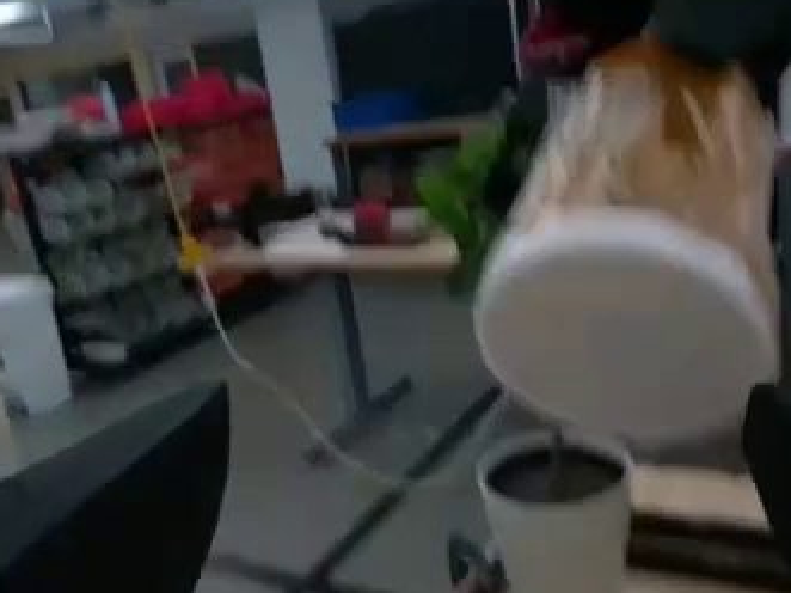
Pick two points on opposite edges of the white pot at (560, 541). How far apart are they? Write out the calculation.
Actual size ≈ 11.2 cm
Edges: (493, 536), (627, 536)
Apparent size = 627 − 493 = 134 px
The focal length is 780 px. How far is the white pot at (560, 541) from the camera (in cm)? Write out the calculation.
Distance from the camera = focal length × actual size ÷ apparent size = 780 × 11.2 ÷ 134 = 65.2 cm
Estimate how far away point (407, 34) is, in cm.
517.3
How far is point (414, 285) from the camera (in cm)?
512.7
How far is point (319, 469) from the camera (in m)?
2.880
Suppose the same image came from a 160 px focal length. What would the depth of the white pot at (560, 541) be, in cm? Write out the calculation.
Distance from the camera = focal length × actual size ÷ apparent size = 160 × 11.2 ÷ 134 = 13.4 cm
